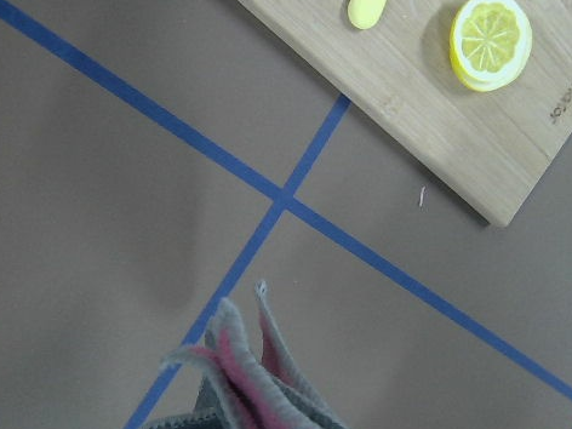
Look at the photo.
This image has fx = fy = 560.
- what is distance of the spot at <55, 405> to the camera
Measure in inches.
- 14.3 inches
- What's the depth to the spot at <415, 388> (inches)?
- 18.4 inches
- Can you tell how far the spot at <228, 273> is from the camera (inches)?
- 15.3 inches
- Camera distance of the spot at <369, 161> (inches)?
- 16.1 inches
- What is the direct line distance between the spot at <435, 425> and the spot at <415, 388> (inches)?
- 1.8 inches
